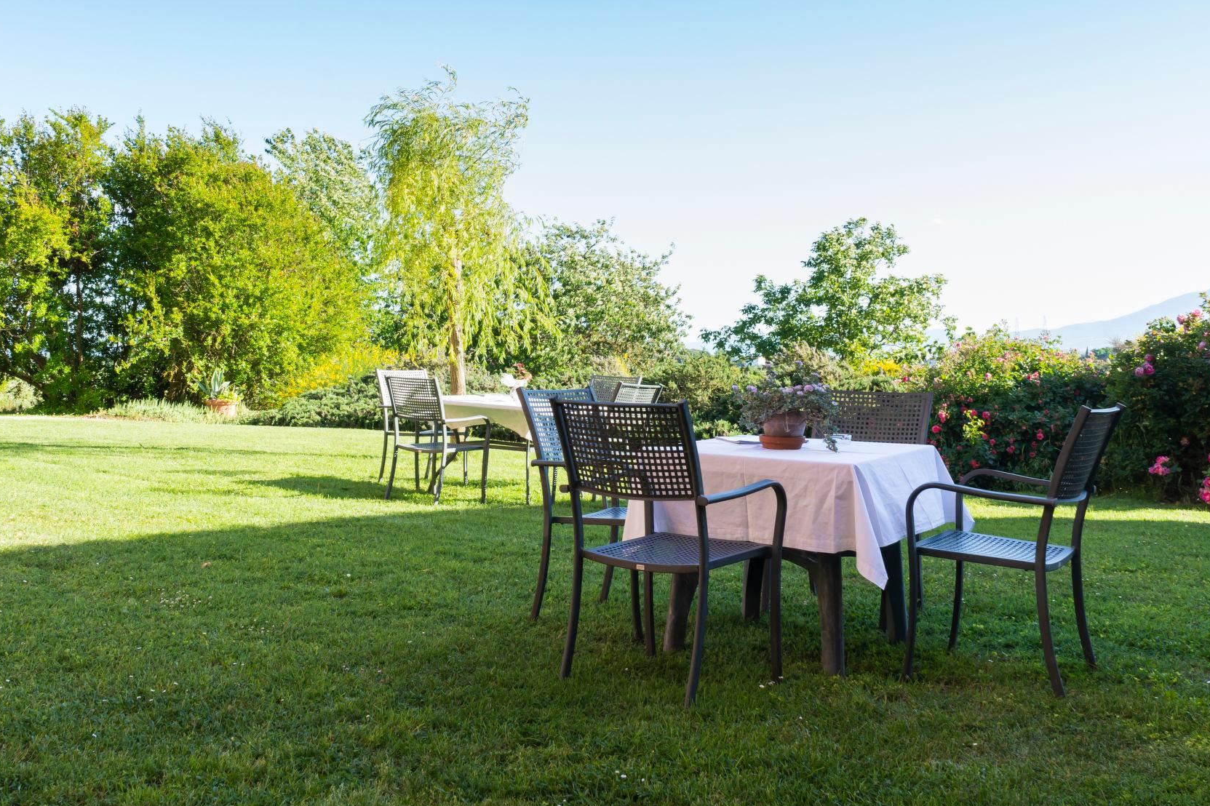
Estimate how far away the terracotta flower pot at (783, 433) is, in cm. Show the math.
Edge pixels: (760, 425), (806, 425)
Real size: about 21.2 cm
Size in pixels = 806 - 760 = 46 px
Focal length: about 890 px
Distance from the camera = focal length * real size / size in pixels = 890 * 21.2 / 46 = 410.2 cm
